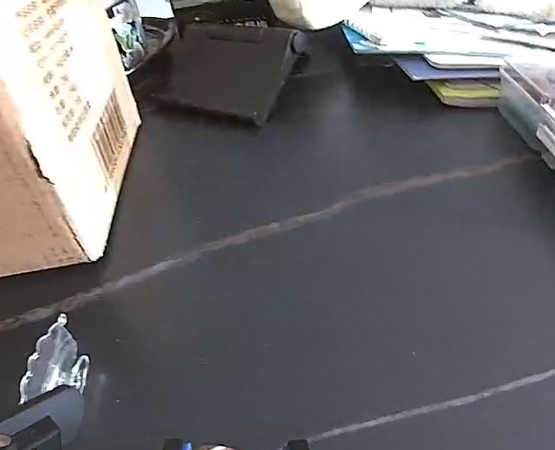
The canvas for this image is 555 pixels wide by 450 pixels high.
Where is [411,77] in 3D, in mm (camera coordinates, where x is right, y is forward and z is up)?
(94, 316, 106)

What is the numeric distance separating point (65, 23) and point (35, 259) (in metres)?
0.125

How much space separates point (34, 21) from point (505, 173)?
0.840ft

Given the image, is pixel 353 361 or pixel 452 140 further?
pixel 452 140

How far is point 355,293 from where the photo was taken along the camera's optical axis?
0.674ft

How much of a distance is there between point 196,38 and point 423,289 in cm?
26.1

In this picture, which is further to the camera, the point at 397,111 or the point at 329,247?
the point at 397,111

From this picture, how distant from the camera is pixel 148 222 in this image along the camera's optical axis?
255mm

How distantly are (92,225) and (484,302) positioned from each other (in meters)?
0.190

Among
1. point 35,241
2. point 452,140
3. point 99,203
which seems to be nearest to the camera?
point 35,241

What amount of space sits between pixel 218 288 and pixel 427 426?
0.110 meters

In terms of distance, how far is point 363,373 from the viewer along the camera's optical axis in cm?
17.7

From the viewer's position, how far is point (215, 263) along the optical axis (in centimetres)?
22.6

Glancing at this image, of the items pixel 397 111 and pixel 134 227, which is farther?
pixel 397 111

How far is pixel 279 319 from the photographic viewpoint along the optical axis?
199 millimetres

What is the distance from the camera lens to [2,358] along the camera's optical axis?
0.199 m

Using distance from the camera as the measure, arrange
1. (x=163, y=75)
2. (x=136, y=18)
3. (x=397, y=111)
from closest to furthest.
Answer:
(x=397, y=111)
(x=163, y=75)
(x=136, y=18)

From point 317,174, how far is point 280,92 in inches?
4.11

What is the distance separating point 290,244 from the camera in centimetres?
23.0

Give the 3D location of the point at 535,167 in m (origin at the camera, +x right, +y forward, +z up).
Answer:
(0.156, 0.260, 0.042)

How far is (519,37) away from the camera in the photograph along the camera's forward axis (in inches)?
13.12

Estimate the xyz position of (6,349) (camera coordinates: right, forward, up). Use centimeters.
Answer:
(-13.4, 20.3, -5.7)

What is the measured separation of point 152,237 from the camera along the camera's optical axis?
0.807ft
